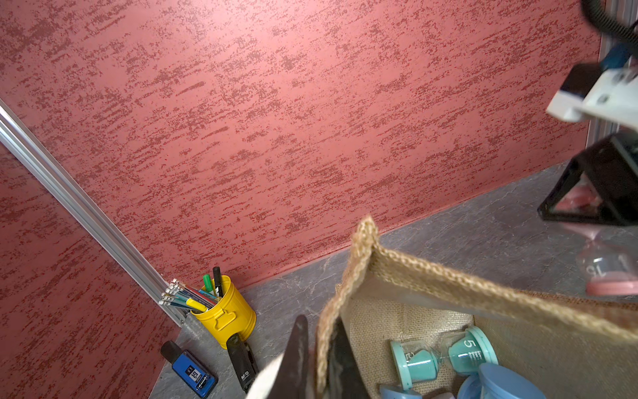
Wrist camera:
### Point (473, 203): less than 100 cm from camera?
yes

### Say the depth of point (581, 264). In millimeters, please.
around 357 mm

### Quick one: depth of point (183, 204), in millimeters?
around 550 mm

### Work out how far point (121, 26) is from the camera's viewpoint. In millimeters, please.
around 399 mm

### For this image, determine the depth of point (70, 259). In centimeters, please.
around 47.9 cm

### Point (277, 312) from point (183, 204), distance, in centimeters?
around 33.4 cm

